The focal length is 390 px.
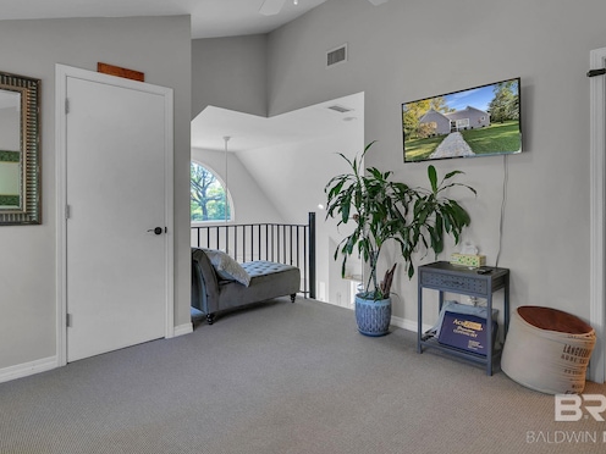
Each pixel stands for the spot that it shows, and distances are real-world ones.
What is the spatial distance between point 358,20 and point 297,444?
355 centimetres

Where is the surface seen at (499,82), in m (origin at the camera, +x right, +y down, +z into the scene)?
(1.38, -1.03, 2.77)

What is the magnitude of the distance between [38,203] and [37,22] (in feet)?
4.01

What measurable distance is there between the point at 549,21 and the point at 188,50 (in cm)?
274

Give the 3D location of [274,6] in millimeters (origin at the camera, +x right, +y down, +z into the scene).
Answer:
(-179, -1347, 2309)

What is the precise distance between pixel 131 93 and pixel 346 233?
4.96m

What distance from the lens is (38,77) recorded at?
2524mm

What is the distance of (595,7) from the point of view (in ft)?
7.94

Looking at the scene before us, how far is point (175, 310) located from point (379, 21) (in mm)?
3190

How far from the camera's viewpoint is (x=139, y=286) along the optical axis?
3.12 m

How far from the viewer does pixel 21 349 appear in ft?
8.38

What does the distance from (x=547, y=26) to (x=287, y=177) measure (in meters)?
5.26

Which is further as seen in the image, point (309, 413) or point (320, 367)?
point (320, 367)

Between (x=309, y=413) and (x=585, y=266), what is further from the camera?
(x=585, y=266)

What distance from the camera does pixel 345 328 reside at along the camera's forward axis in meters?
3.61

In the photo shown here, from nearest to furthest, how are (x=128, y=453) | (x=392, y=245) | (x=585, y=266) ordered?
(x=128, y=453), (x=585, y=266), (x=392, y=245)

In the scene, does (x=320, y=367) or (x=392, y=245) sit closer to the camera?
(x=320, y=367)

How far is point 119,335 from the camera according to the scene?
9.94ft

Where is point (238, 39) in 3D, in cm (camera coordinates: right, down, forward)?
(-76, -220, 443)

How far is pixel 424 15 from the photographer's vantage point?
127 inches

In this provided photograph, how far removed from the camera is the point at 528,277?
2822mm

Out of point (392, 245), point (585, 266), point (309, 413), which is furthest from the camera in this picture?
point (392, 245)

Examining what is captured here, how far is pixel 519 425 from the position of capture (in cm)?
209
